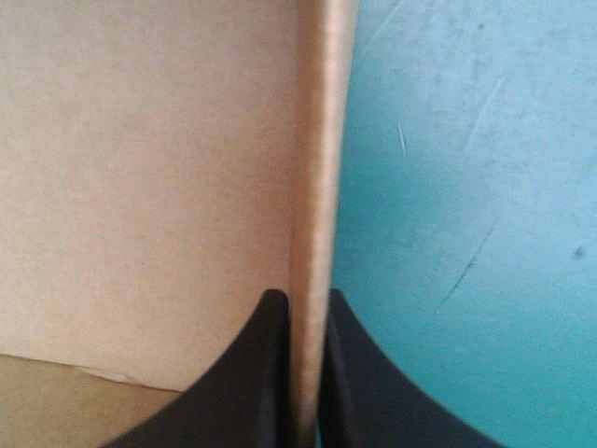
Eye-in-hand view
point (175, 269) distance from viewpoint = 18 centimetres
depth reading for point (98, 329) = 19 centimetres
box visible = Y
